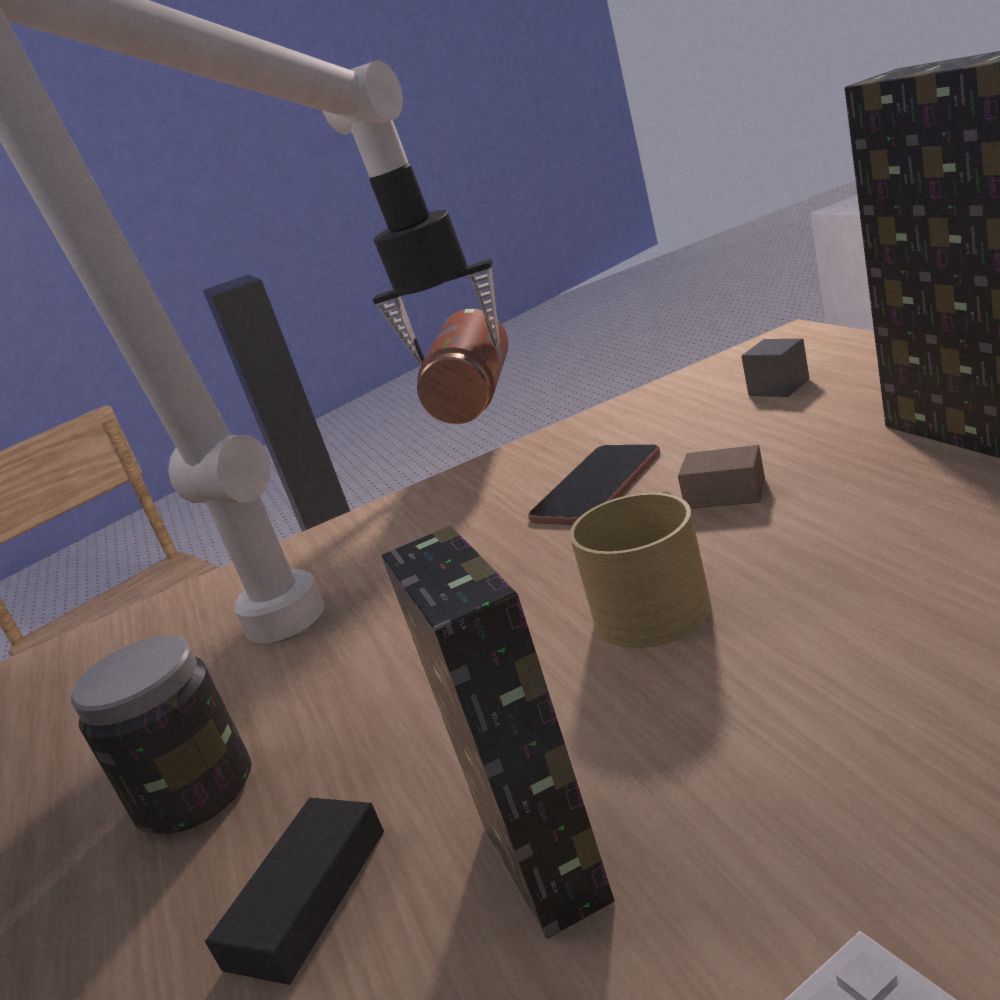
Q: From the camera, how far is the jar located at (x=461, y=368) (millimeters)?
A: Approximately 960 millimetres.
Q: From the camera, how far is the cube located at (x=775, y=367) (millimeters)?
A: Approximately 953 millimetres.
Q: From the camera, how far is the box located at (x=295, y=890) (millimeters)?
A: Approximately 489 millimetres.
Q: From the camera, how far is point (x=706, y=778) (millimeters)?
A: Approximately 513 millimetres.
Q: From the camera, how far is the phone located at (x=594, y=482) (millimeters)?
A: Approximately 884 millimetres.
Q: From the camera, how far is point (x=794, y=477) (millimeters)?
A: Approximately 799 millimetres.
